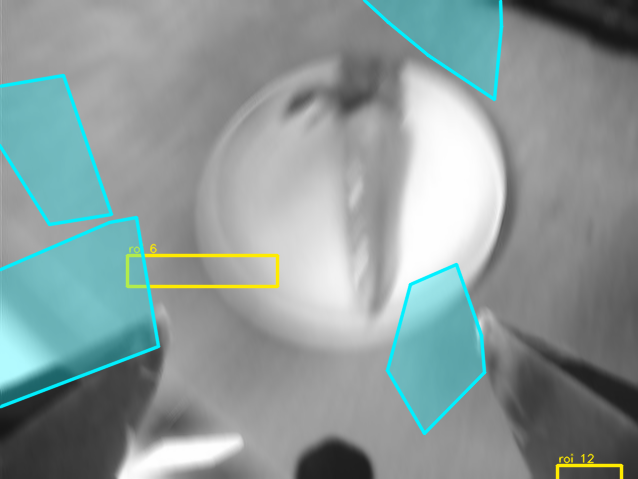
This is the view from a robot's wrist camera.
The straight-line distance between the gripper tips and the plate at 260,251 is 19 centimetres.
